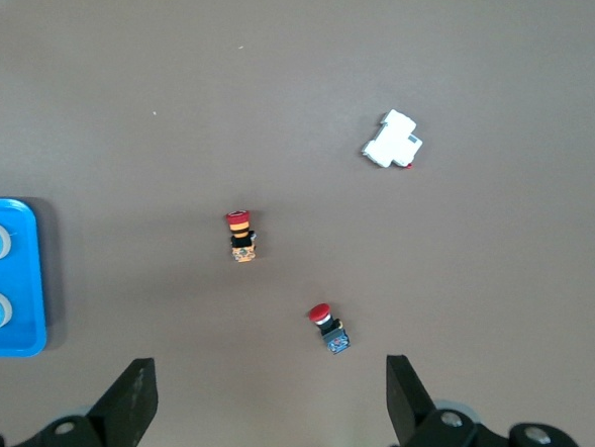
Q1. I need the actual distance from the spot at [22, 99] to the spot at [377, 39], not the on-screen one.
A1. 55.4cm

Q2. What depth would a depth sensor at the camera report for the spot at [187, 390]?
A2. 68.7cm

Q3. Along the viewing direction, how far away is the spot at [377, 39]?
A3. 58.6cm

Q4. Checking: how far is the spot at [106, 89] from my camera right now?
A4. 59.7cm

Q5. Measure how much further back the spot at [540, 276] is relative to the spot at [426, 419].
A5. 54.3cm

Q6. Estimate how far from the lens the spot at [22, 99] is.
A6. 59.9cm

Q7. How far into the scene is the spot at [2, 88], counting from the camera?
A7. 59.6cm

Q8. Measure the straight-line distance from the spot at [187, 390] to the spot at [106, 89].
A8. 51.9cm

